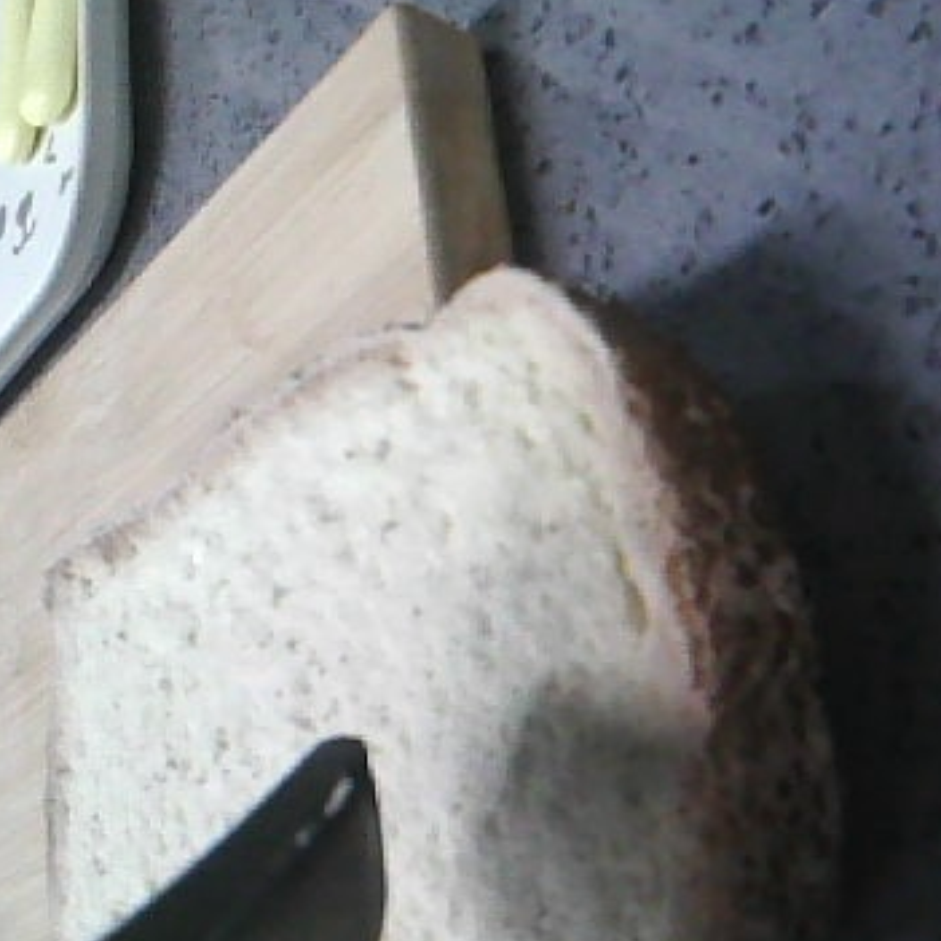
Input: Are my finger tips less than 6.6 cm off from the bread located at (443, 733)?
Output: Yes.
